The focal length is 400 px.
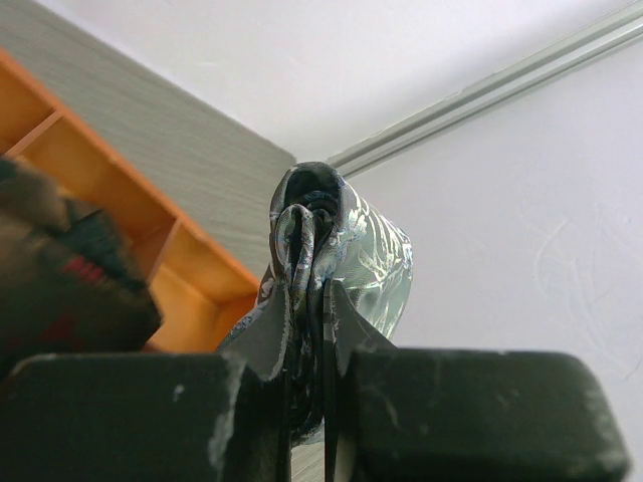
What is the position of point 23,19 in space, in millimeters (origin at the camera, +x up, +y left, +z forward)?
(148, 197, 258)

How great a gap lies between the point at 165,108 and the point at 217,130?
0.07 m

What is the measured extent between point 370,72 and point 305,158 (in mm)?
167

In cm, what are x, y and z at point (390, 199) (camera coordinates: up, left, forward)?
(6.0, -9.4, 54.5)

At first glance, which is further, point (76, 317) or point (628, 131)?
point (628, 131)

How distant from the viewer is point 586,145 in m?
0.43

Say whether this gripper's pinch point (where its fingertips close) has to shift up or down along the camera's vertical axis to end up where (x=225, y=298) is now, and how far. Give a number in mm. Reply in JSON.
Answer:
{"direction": "down", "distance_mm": 24}

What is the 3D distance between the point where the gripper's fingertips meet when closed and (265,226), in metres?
0.28

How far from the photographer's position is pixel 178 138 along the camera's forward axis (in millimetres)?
350

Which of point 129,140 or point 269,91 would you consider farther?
point 269,91

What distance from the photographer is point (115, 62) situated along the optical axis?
0.32m

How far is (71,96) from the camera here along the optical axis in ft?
0.88

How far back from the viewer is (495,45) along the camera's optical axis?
440mm

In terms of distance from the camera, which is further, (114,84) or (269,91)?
(269,91)

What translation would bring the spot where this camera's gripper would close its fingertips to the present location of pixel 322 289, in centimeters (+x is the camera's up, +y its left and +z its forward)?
(0.3, -0.3, -2.1)

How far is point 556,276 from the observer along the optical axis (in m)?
0.43

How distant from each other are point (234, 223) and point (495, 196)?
1.021ft

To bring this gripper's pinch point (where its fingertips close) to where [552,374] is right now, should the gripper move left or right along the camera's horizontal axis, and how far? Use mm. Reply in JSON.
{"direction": "right", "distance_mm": 23}

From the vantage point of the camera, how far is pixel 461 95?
497mm

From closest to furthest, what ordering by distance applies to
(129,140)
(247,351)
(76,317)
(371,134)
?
(247,351), (76,317), (129,140), (371,134)

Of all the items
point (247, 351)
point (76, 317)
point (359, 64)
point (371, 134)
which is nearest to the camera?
point (247, 351)

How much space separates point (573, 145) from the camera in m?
0.44

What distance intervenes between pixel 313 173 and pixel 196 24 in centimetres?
26.0

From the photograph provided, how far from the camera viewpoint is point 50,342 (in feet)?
0.35

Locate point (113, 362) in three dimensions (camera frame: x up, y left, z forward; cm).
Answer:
(-1.0, 1.8, 3.3)

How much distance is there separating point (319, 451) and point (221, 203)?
0.806 feet

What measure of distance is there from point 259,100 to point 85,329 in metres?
0.36
